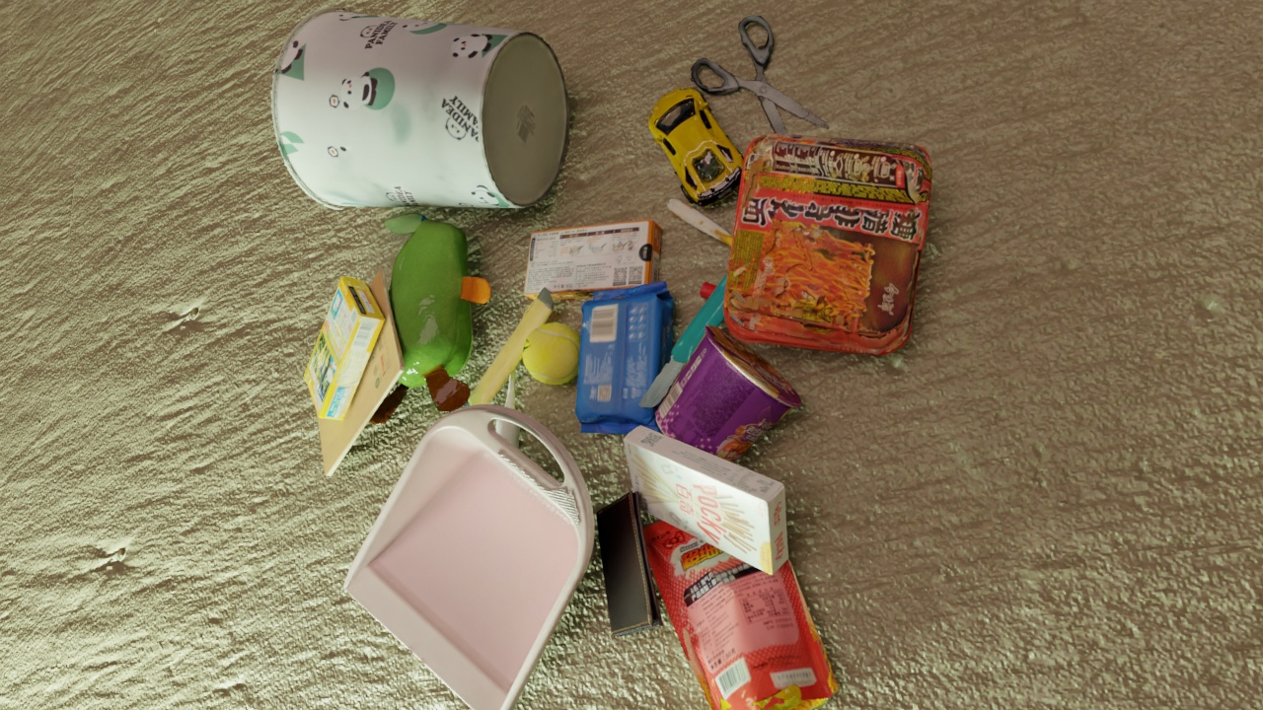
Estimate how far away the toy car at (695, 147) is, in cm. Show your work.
Opposite edges: (662, 97), (726, 195)
Real span parallel to the image plane ≈ 12.3 cm
Span in pixels = √((726 − 662)² + (195 − 97)²) = 117 px
Focal length ≈ 910 px
Distance = focal length × real span / span in pixels = 910 × 12.3 / 117 = 95.7 cm
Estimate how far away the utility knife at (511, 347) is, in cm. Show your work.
Opposite edges: (550, 292), (474, 405)
Real span parallel to the image plane ≈ 14.6 cm
Span in pixels = √((550 − 474)² + (405 − 292)²) = 136 px
Distance = focal length × real span / span in pixels = 910 × 14.6 / 136 = 97.7 cm
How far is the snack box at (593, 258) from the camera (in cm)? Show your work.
Opposite edges: (526, 267), (660, 253)
Real span parallel to the image plane ≈ 14.6 cm
Span in pixels = √((660 − 526)² + (267 − 253)²) = 135 px
Distance = focal length × real span / span in pixels = 910 × 14.6 / 135 = 98.4 cm
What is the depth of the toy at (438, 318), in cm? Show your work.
Opposite edges: (400, 215), (385, 422)
Real span parallel to the image plane ≈ 23.3 cm
Span in pixels = √((400 − 385)² + (422 − 215)²) = 208 px
Distance = focal length × real span / span in pixels = 910 × 23.3 / 208 = 101.9 cm
